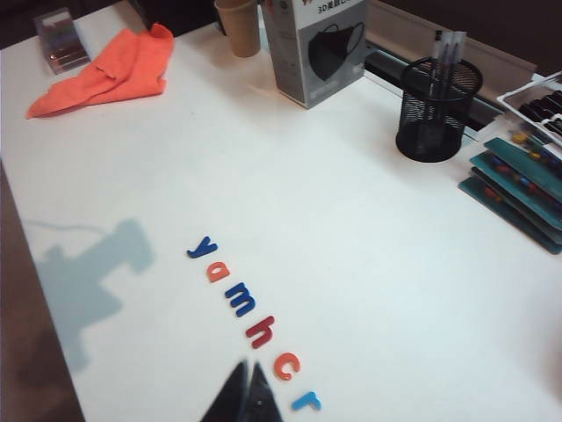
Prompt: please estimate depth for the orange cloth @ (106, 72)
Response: 72.9 centimetres

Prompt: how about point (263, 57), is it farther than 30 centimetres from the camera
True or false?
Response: true

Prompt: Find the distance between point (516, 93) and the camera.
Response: 45.2 centimetres

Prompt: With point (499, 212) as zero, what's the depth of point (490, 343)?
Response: -8.7 centimetres

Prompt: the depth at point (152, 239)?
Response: 50.0 centimetres

